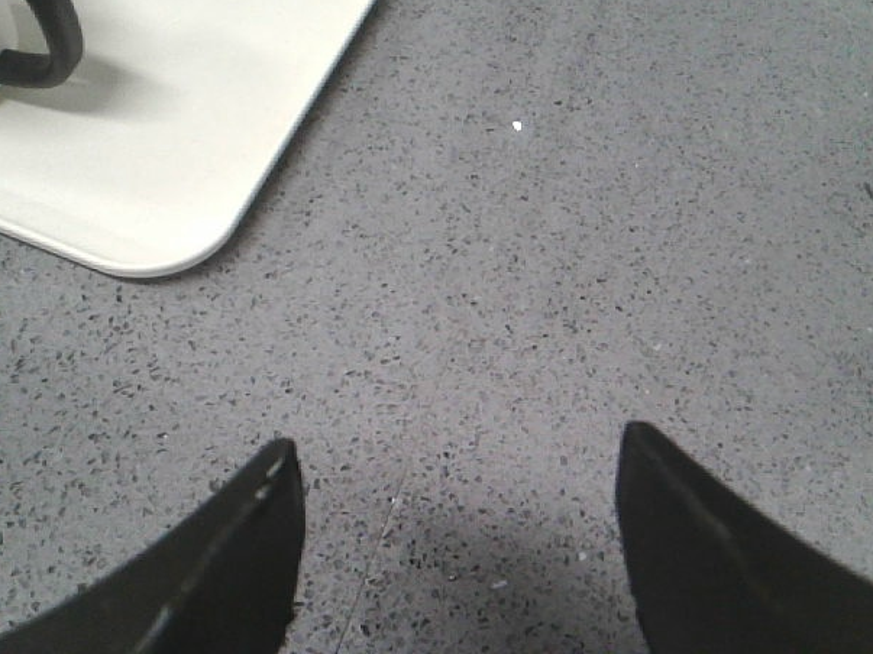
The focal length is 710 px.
Operator: which direction should the robot hand go, and how much, to face the black handle at pixel (19, 68) straight on
Use mm.
Robot: 170mm left, 54mm up.
Operator: The black handle at pixel (19, 68) — how far ahead of the fingertips along the approach axis, in mm?
Robot: 187mm.
